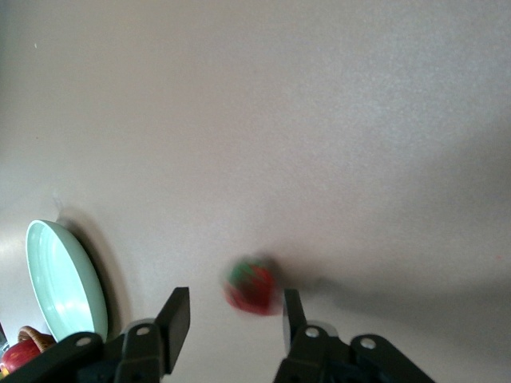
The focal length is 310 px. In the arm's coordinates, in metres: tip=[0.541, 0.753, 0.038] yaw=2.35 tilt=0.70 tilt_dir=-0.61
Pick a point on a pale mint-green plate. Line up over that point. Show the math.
Pale mint-green plate: at (68, 291)
Going straight down, the gripper lands at: (270, 282)
Error right in the image ≈ -0.338 m
Error up in the image ≈ -0.129 m
Image right, in the arm's axes = (cos(yaw), sin(yaw)) = (cos(2.35), sin(2.35)) = (-0.703, 0.711)
Image up, in the arm's axes = (-sin(yaw), cos(yaw)) = (-0.711, -0.703)
Move = error right × image right + error up × image up = -0.338 × (-0.703, 0.711) + (-0.129) × (-0.711, -0.703) = (0.329, -0.150) m
New position = tip + move = (0.541, 0.753) + (0.329, -0.150) = (0.870, 0.603) m
Length of the move = √(0.329² + (-0.150)²) = 0.362 m
Already lined up (within 0.02 m)? 0.362 ≥ 0.02, so no
